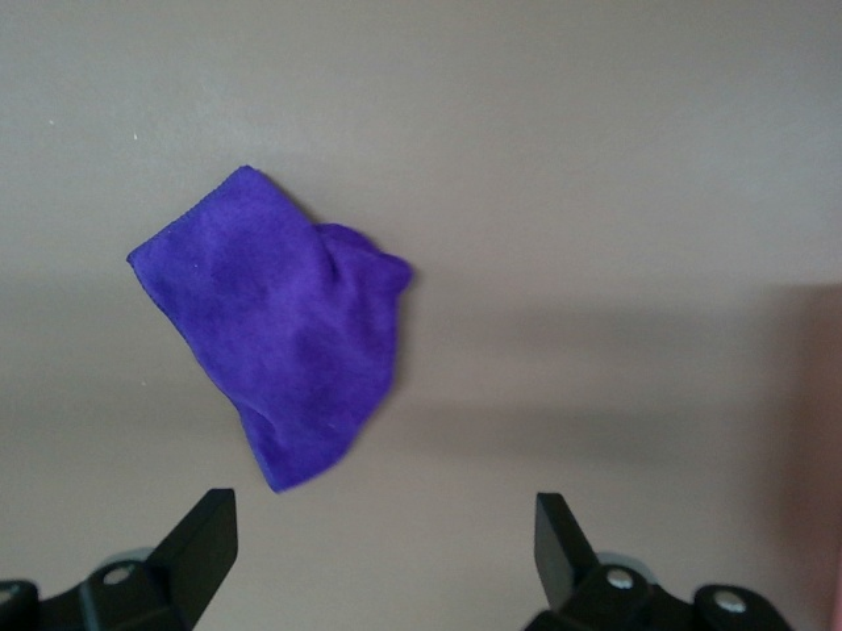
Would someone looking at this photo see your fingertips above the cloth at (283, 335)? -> No.
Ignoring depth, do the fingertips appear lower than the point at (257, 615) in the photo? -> No.
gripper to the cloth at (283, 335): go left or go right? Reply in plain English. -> With respect to the fingers, the cloth at (283, 335) is located on the left.
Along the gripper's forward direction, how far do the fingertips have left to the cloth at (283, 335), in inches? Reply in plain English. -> To be level with the cloth at (283, 335), the gripper must still advance 6.8 in.
